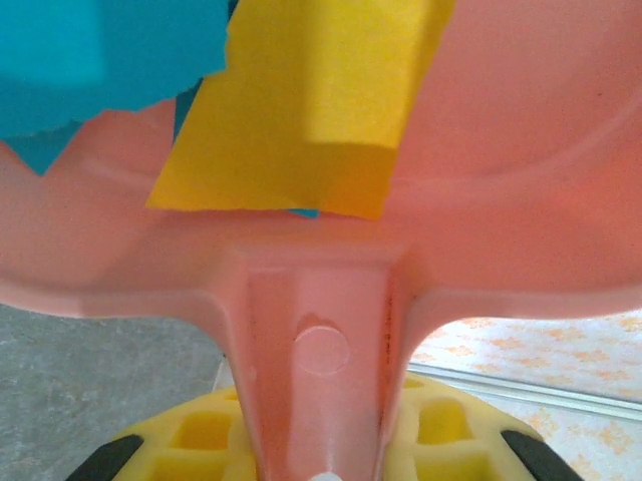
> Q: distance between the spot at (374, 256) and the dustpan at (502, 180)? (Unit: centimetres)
2.9 cm
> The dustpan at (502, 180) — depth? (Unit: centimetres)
7.0 cm
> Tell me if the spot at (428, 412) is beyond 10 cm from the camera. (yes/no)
no
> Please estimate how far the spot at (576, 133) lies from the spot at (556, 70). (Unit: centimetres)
1.1 cm
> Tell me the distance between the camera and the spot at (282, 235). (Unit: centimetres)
6.4 cm
